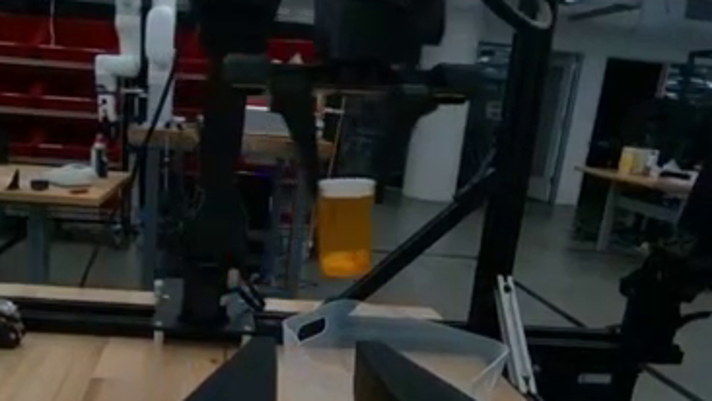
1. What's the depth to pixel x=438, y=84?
~45.8 centimetres
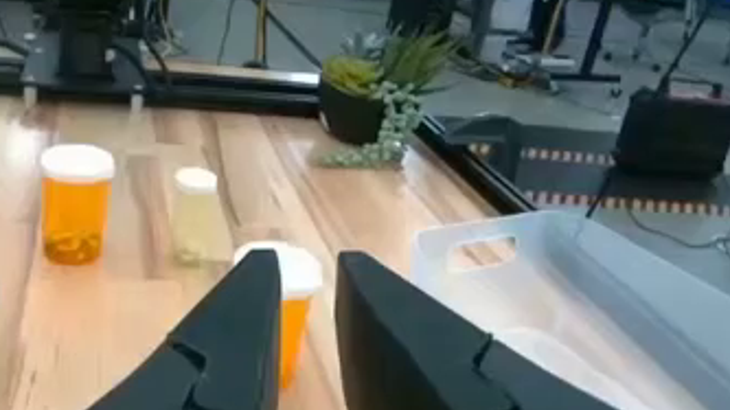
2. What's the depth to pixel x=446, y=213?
~63.8 centimetres
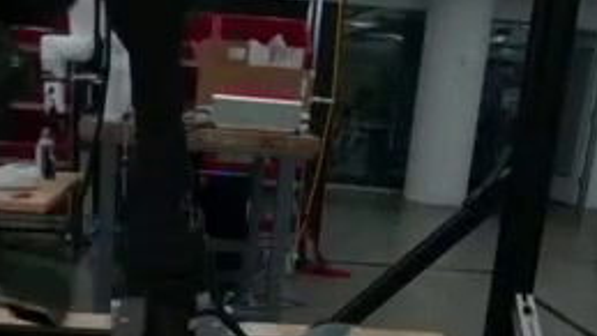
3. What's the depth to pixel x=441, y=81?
~525.7 centimetres
